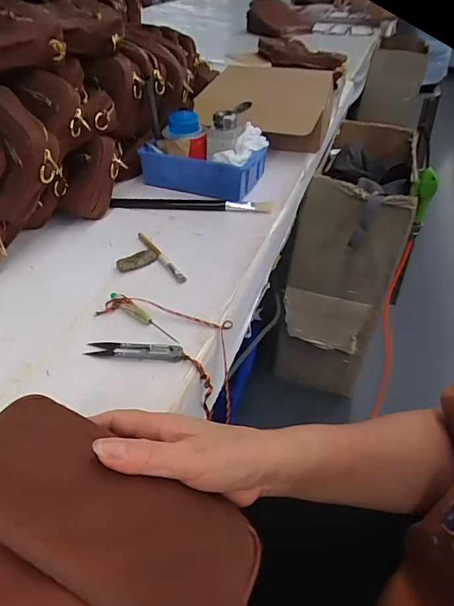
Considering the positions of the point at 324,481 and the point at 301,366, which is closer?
the point at 324,481

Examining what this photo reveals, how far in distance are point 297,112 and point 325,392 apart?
33.64 inches

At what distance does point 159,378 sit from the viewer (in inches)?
16.81

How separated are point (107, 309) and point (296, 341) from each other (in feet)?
2.894

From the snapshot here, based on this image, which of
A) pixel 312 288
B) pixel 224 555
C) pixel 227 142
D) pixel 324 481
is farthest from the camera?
pixel 312 288

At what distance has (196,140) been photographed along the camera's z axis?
728mm

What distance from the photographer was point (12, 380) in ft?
1.358

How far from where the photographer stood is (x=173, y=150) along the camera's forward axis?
76.2cm

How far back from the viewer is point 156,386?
1.384 ft

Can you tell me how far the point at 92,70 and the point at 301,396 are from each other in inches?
41.64

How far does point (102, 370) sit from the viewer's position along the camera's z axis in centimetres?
43.4

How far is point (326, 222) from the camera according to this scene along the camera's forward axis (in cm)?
98.1

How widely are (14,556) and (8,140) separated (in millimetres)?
475

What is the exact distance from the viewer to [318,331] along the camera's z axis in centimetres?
119.7

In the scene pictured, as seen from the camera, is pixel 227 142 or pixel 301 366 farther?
pixel 301 366

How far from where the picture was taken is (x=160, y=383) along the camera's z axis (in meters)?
0.423

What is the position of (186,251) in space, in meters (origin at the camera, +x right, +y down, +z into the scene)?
(-0.055, -0.069, 0.582)

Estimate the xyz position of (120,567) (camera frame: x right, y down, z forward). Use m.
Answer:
(-0.056, 0.138, 0.224)

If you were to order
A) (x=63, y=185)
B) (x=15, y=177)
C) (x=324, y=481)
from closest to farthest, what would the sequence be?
(x=324, y=481) → (x=15, y=177) → (x=63, y=185)

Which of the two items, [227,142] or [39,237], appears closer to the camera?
[39,237]

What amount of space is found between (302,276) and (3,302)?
0.748 m

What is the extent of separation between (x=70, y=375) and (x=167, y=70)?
587mm

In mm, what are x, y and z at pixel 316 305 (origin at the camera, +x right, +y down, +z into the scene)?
(243, 6, 1166)
